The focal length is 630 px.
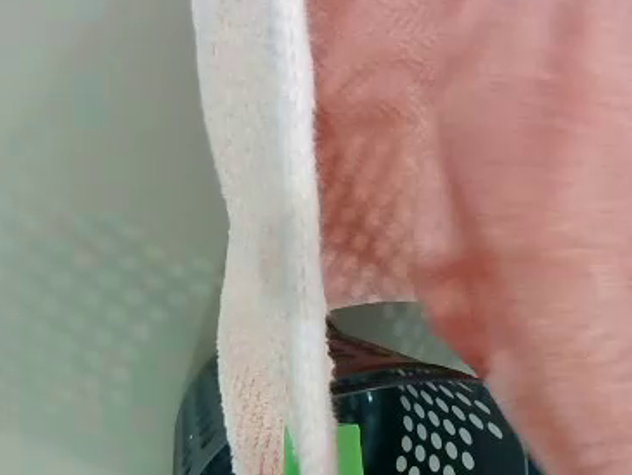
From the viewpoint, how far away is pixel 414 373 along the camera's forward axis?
0.347 metres

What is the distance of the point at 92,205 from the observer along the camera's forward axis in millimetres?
464

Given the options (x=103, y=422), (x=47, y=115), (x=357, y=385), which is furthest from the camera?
(x=103, y=422)

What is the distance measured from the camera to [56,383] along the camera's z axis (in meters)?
0.468

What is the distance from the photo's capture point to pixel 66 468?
476mm

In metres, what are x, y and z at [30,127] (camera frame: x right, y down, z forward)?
(-0.218, -0.089, 0.442)

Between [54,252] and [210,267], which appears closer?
[54,252]

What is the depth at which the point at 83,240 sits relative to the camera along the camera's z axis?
46.4cm

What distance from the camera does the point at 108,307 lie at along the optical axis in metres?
0.476

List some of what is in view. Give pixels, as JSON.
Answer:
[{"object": "towel", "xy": [264, 226]}]

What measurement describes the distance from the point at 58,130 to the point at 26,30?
0.280 feet

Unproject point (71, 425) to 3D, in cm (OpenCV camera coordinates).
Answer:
(-20.3, 15.3, 47.5)

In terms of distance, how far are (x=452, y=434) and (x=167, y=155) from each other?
1.018 feet

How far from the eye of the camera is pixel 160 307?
48.9cm

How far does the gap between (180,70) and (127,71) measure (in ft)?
0.138

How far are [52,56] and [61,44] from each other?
0.038 ft

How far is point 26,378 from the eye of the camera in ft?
1.508

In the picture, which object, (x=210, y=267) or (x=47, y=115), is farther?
(x=210, y=267)
